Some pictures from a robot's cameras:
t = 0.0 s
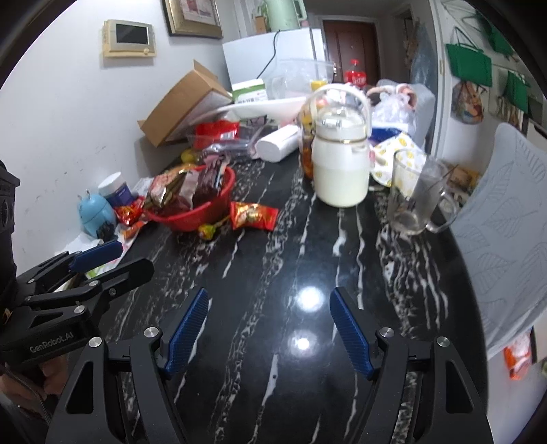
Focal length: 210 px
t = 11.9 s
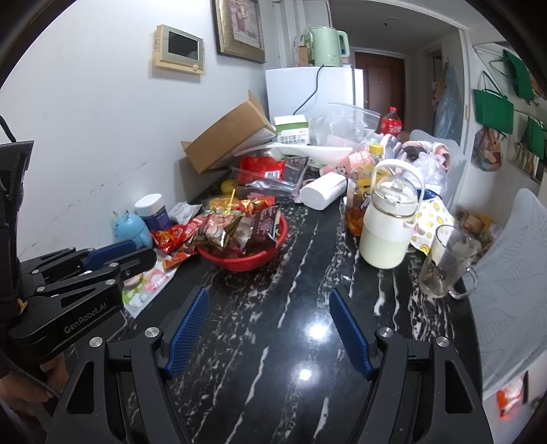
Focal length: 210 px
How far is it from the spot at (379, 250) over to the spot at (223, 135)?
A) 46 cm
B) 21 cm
A
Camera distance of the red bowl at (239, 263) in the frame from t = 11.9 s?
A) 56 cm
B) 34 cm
B
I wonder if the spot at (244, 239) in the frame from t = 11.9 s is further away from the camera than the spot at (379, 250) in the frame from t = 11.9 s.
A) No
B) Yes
B
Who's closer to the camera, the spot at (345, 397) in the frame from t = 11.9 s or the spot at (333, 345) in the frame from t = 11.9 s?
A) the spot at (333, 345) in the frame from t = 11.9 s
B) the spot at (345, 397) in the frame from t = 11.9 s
B
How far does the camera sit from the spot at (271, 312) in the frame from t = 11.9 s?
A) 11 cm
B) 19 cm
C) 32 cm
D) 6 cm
C
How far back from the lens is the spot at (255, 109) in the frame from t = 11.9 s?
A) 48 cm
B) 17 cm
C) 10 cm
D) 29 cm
A
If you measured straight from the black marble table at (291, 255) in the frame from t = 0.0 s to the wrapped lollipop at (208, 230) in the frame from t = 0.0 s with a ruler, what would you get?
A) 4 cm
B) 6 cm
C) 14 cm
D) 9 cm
C
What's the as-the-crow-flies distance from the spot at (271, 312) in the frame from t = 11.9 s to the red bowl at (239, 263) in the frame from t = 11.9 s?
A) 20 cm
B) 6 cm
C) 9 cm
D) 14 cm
C
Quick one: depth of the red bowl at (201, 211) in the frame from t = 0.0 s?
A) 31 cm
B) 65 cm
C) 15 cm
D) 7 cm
A
